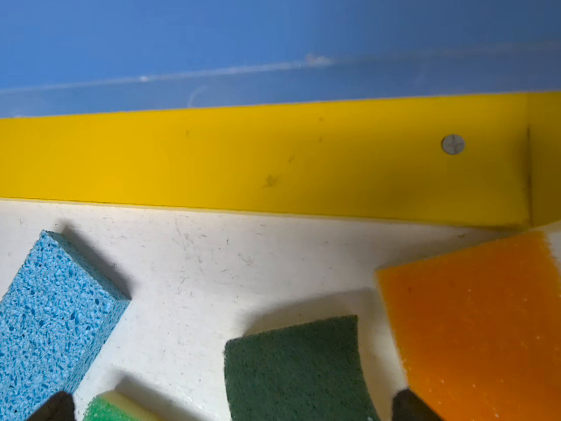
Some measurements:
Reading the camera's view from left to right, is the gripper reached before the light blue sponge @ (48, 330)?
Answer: no
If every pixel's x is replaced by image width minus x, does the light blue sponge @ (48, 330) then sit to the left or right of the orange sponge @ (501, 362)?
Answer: right
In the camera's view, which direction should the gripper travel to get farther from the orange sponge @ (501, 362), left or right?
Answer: left
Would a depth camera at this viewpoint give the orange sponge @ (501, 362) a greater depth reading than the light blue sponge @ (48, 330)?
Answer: no
